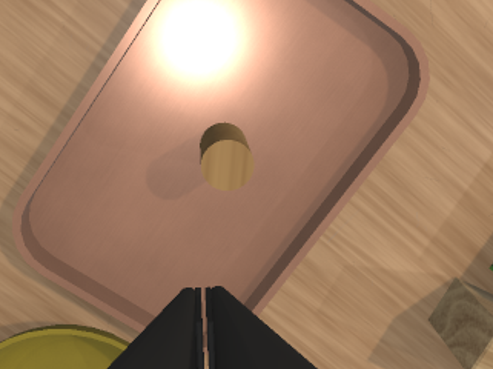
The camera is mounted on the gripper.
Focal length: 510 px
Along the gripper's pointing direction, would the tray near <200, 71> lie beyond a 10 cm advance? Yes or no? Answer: yes
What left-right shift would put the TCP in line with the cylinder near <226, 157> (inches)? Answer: right 0.5 in
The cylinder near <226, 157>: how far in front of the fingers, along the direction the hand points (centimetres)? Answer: about 11.1 cm
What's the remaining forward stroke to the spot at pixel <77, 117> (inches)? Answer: about 5.2 in
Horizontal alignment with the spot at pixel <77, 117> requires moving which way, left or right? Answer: left
